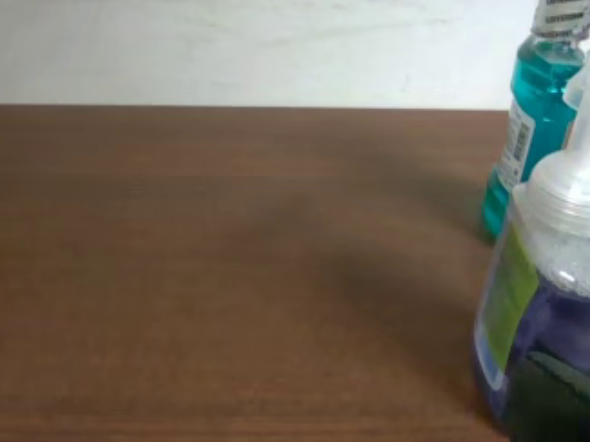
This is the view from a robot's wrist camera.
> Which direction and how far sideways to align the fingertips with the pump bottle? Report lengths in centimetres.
Right by 13.4 cm.
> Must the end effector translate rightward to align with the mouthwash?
Yep.
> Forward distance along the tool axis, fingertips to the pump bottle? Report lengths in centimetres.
12.8 cm.
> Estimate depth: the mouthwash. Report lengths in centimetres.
36.0 cm.
